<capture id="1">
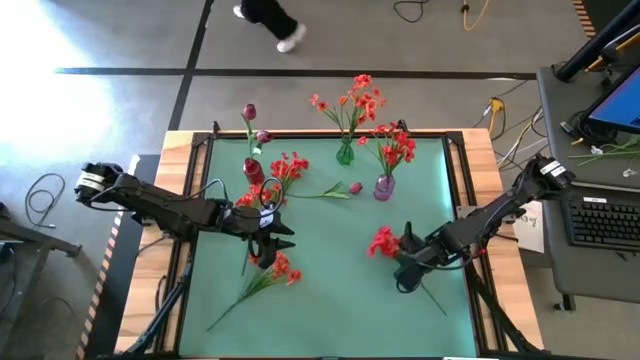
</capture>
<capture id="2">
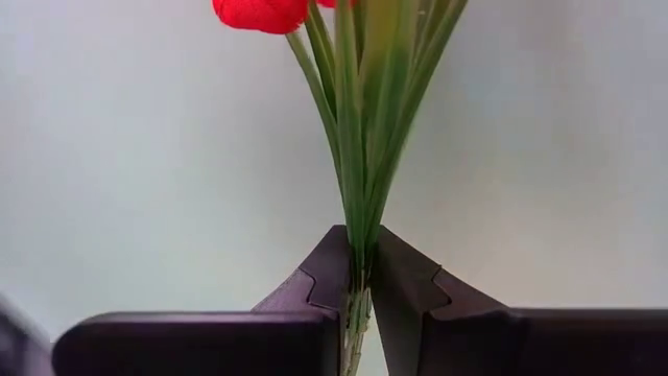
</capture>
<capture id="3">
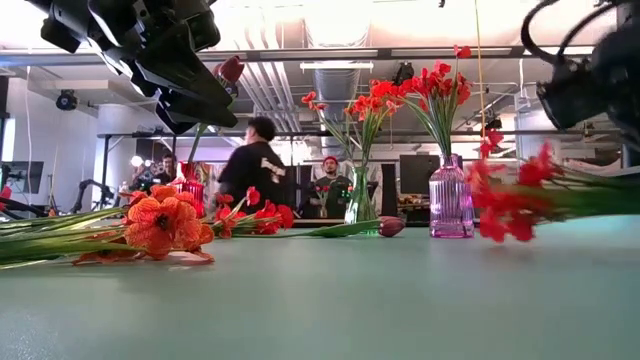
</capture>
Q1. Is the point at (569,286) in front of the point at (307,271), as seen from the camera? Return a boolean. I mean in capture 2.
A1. false

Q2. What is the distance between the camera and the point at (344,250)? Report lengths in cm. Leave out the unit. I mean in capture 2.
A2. 8.5

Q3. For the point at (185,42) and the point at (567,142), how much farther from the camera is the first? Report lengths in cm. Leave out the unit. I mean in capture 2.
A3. 2.5

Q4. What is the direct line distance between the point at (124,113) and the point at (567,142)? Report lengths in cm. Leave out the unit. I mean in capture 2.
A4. 19.1

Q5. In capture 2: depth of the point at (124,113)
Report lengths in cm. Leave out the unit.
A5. 16.4

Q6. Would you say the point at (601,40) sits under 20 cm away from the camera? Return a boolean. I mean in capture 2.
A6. true

